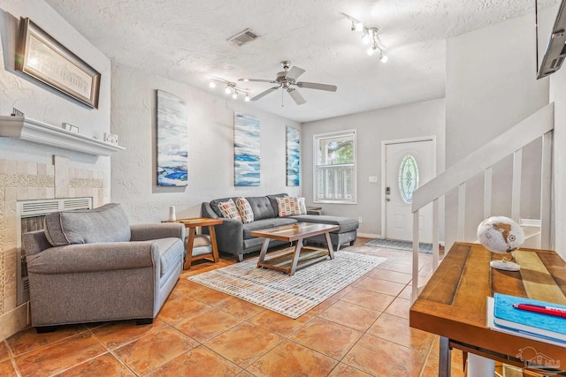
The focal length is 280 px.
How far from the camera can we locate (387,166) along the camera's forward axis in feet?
17.6

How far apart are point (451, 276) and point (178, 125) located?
153 inches

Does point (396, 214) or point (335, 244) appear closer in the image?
point (335, 244)

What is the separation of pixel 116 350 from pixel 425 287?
1870 millimetres

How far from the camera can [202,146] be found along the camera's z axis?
4438mm

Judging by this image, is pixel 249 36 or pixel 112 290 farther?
pixel 249 36

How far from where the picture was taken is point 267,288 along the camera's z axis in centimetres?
278

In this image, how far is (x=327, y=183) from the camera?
6234 millimetres

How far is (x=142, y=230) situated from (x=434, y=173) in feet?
15.1

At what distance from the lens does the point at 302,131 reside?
6.57 m

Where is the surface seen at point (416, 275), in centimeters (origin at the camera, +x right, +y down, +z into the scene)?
(103, 68, 213)

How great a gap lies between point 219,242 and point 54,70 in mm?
2643

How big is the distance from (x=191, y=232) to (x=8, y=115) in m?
2.04

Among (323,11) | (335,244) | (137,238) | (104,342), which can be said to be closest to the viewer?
(104,342)

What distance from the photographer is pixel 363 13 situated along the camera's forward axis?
7.88ft

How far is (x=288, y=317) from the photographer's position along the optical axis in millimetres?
2168

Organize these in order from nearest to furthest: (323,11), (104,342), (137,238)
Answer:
(104,342)
(323,11)
(137,238)

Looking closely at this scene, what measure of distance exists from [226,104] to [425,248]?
13.6 feet

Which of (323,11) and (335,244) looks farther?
(335,244)

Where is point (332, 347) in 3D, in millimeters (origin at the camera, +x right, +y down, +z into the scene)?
(314, 1017, 1765)

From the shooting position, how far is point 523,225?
2.10 m

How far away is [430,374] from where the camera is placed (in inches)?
59.0

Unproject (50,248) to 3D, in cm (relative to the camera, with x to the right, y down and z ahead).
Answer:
(-164, 43, 196)
